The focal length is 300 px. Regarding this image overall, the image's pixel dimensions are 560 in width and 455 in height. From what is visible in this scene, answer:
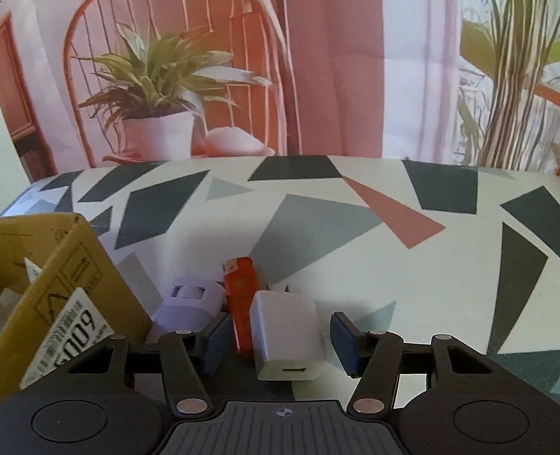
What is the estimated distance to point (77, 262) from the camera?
0.398 ft

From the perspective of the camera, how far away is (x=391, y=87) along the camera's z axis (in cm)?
32.4

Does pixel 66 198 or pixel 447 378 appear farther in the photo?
pixel 66 198

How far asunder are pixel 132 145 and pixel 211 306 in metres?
0.404

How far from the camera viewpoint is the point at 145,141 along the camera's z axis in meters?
0.456

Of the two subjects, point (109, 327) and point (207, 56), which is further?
point (207, 56)

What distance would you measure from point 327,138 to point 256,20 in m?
0.185

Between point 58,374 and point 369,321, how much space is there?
6.99 inches

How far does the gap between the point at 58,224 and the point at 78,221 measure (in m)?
0.026

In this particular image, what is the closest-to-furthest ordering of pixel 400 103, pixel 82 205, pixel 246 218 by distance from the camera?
pixel 246 218, pixel 400 103, pixel 82 205

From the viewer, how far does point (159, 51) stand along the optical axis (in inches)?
13.86

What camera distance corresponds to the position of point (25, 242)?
15.3 cm

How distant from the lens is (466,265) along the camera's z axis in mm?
212

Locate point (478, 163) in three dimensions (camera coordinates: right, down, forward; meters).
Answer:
(0.278, -0.095, 0.350)

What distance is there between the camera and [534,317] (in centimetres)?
15.8

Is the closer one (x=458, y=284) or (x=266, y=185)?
(x=458, y=284)

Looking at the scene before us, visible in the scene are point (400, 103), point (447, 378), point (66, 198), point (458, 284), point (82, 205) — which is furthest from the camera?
point (66, 198)

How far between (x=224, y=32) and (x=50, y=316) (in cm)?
36.4

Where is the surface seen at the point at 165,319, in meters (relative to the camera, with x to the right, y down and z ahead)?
(-0.074, 0.058, 0.178)

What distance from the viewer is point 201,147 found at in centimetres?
43.8

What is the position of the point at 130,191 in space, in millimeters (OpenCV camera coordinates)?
(-209, -52, 384)

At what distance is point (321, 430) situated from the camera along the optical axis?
4.8 cm

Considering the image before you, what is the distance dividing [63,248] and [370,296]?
19.1cm
